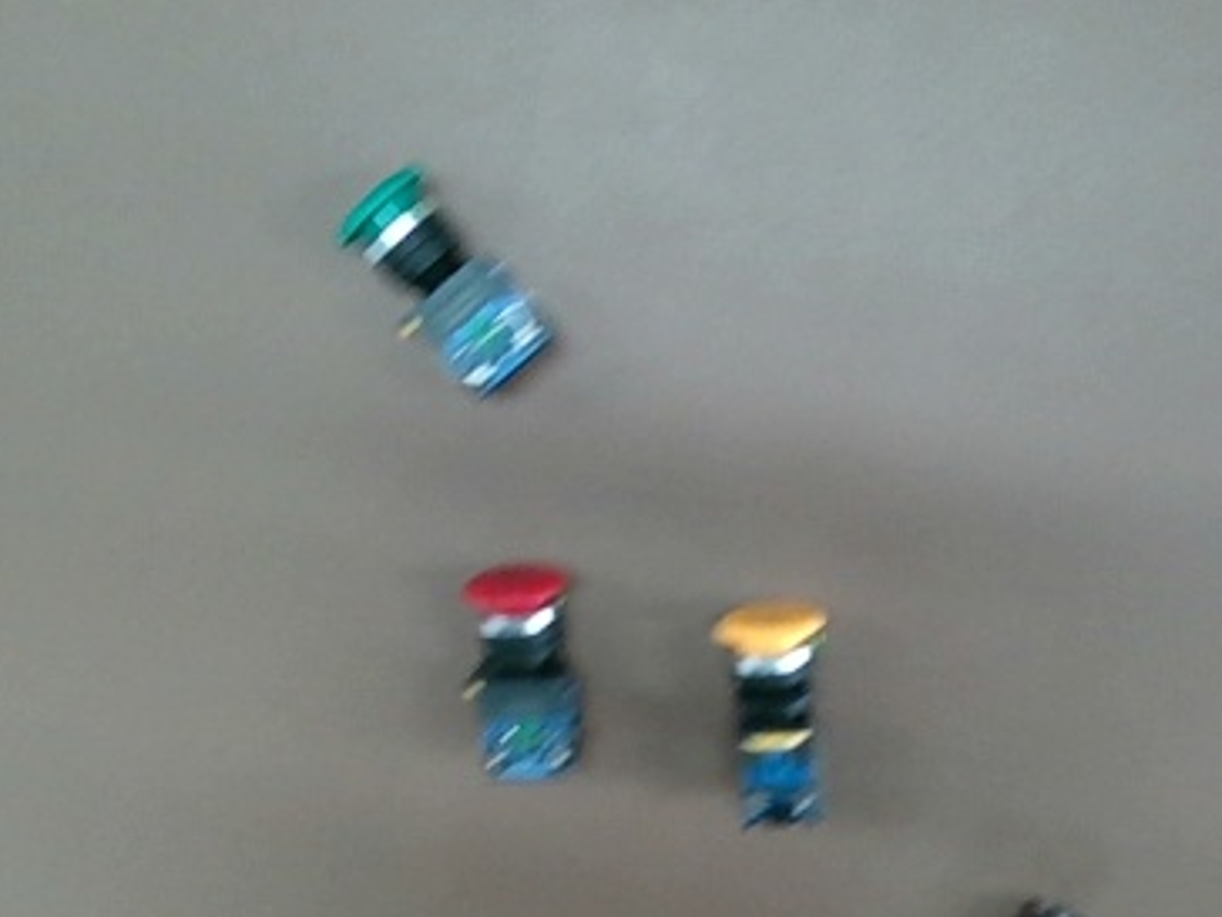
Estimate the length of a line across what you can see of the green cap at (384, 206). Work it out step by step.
Actual size ≈ 3.5 cm
Edges: (339, 242), (421, 177)
Size in the image = √((421 - 339)² + (242 - 177)²) = 105 px
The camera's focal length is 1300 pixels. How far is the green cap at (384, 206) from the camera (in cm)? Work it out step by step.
Depth = focal length × actual size / size in the image = 1300 × 3.5 / 105 = 43.3 cm
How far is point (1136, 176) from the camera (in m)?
0.446
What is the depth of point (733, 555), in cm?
49.1
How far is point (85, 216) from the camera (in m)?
0.472
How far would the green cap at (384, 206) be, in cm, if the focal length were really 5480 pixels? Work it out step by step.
Depth = focal length × actual size / size in the image = 5480 × 3.5 / 105 = 182.7 cm
